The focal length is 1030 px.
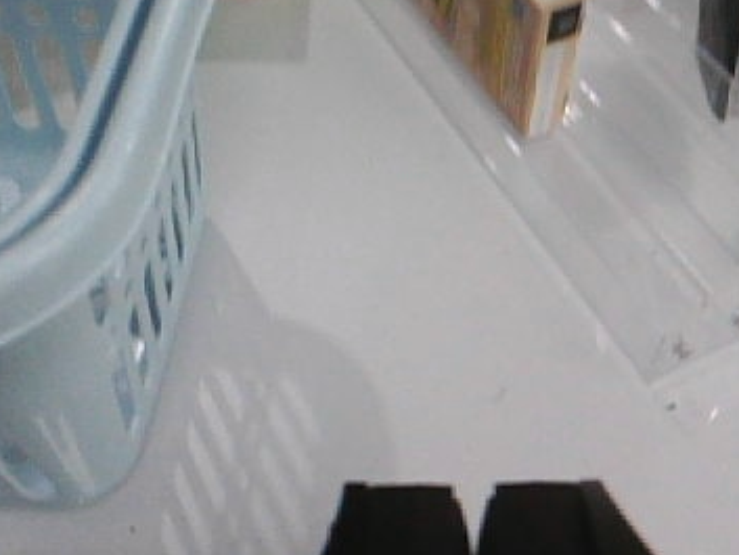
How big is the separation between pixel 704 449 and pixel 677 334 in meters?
0.054

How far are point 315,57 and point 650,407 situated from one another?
25.1 cm

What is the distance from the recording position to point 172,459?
41.0cm

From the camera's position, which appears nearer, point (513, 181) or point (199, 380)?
point (199, 380)

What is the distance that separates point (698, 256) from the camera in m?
0.462

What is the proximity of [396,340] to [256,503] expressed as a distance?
0.295 ft

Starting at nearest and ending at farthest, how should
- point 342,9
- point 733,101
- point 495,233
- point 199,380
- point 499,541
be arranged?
point 499,541 < point 733,101 < point 199,380 < point 495,233 < point 342,9

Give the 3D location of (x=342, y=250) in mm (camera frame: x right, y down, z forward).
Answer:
(-12, -12, 466)

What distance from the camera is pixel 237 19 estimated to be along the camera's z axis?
55.5 centimetres

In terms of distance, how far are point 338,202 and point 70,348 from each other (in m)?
0.207

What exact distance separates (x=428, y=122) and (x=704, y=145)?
0.138m

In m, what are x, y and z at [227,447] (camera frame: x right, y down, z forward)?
(-0.056, 0.067, 0.412)

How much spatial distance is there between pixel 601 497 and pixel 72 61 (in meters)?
0.378

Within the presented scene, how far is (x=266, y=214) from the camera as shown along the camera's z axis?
478 mm

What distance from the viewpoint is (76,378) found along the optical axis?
310 millimetres

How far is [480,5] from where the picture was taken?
47.9 centimetres

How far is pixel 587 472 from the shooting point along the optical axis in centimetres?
40.2

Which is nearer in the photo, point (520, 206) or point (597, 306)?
point (597, 306)

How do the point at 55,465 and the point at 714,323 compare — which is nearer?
the point at 55,465

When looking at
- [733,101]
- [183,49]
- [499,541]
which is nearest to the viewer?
[499,541]

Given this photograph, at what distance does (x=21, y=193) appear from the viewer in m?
0.481

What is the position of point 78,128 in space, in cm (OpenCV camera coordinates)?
(-7.0, -3.6, 25.8)

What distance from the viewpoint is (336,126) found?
1.674ft
